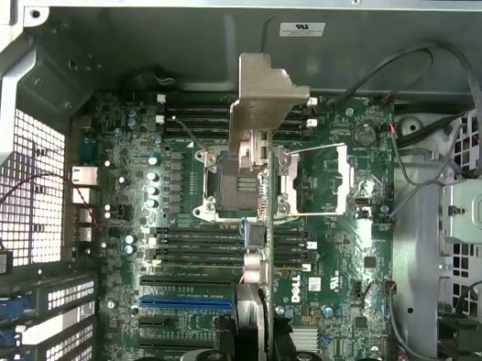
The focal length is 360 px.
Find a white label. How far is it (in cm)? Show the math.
Location: (300, 27)
Opposite edges: (279, 30), (323, 30)
Apparent size = 323 - 279 = 44 px
Real size ≈ 3.0 cm
Distance from the camera = focal length · real size / apparent size = 360 · 3.0 / 44 = 24.5 cm
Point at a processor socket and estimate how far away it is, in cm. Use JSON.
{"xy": [243, 179], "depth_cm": 35.0}
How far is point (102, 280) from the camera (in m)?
0.353
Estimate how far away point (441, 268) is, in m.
0.357
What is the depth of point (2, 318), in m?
0.232
